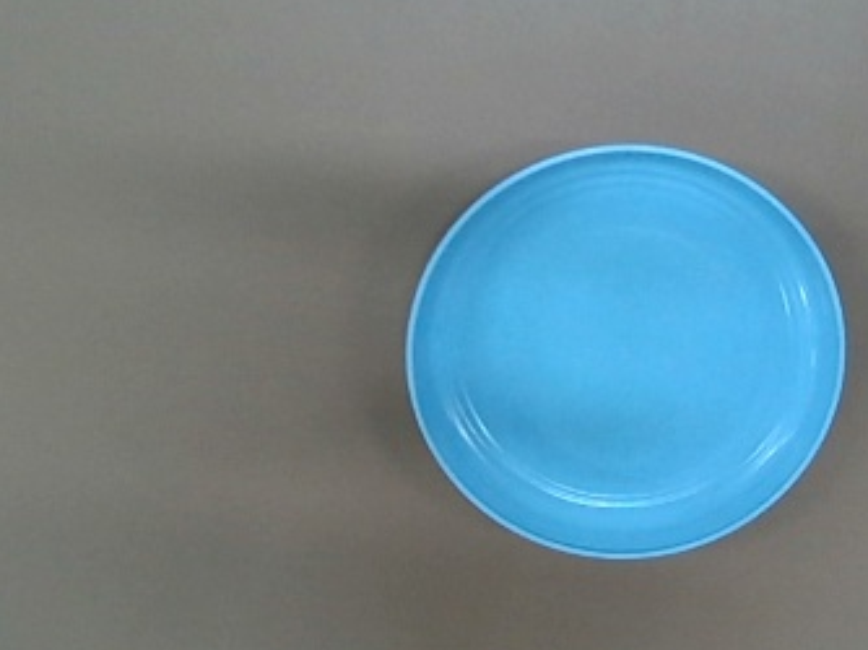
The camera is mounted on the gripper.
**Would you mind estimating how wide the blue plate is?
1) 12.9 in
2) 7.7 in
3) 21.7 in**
2

